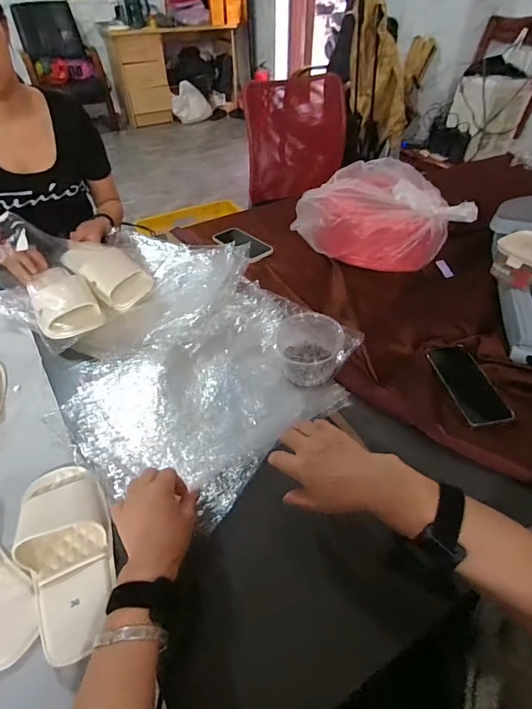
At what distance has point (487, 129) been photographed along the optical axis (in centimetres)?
229.5

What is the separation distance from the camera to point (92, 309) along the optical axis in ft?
2.558

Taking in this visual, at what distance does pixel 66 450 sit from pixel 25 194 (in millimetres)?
757

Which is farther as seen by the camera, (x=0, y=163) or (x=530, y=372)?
(x=0, y=163)

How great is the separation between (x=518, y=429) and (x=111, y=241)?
97.5 cm

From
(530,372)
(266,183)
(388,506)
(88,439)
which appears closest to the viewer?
(388,506)

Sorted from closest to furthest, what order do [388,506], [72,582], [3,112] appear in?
1. [388,506]
2. [72,582]
3. [3,112]

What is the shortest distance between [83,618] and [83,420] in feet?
0.916

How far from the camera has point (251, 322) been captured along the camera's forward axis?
751 mm

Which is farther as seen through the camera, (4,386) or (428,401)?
(4,386)

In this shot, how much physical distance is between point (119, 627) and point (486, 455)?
0.507 meters

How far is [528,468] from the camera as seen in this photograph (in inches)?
21.51

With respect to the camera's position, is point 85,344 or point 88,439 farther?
point 85,344

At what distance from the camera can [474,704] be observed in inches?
13.80

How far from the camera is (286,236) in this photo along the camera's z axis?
3.357 feet

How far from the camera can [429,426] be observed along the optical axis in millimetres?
587

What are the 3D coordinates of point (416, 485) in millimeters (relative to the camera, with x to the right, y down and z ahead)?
(141, 122, 359)

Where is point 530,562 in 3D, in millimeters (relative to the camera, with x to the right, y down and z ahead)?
(213, 168, 310)

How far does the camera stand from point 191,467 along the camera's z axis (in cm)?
52.5

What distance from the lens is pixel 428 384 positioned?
637mm

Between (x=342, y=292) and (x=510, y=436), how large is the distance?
415 millimetres

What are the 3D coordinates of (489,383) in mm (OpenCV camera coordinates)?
(384, 50, 661)

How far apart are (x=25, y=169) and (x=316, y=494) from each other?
1.074 metres
